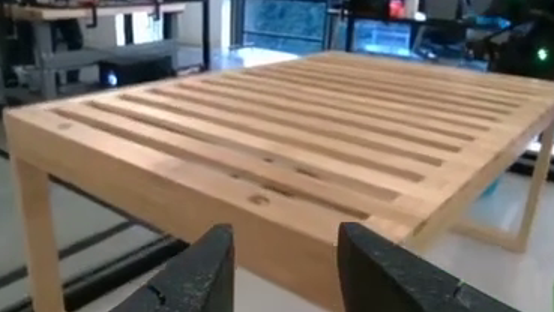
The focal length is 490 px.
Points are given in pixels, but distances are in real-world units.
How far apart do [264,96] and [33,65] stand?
3361 millimetres

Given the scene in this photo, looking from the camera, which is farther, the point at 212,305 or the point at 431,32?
the point at 431,32

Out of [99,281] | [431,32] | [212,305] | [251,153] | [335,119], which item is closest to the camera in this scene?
[212,305]

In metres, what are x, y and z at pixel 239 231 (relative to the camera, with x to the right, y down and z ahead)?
(-0.016, 0.031, 0.200)

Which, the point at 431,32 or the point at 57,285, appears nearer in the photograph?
the point at 57,285

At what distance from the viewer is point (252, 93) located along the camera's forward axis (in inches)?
14.79

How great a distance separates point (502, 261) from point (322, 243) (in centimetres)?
38.4

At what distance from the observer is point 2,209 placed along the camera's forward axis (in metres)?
2.13

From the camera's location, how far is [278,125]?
0.990 ft

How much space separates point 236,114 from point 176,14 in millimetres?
3753

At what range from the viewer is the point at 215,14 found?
4.26 meters

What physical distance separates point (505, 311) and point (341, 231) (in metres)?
0.04

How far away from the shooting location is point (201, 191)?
0.684 ft

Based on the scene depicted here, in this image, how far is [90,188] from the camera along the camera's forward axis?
263mm

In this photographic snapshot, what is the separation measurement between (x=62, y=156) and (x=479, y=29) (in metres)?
0.52

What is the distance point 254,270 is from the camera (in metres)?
0.20

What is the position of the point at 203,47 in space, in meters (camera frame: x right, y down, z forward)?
(-0.629, -0.918, 4.075)

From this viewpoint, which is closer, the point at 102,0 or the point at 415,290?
the point at 415,290

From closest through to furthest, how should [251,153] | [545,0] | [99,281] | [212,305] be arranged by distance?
[212,305]
[251,153]
[99,281]
[545,0]

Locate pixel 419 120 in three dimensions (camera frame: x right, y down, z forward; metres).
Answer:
(0.093, -0.023, 0.329)

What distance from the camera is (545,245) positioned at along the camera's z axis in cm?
52.4

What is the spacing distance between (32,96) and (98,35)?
723 millimetres

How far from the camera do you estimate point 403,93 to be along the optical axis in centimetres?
40.6
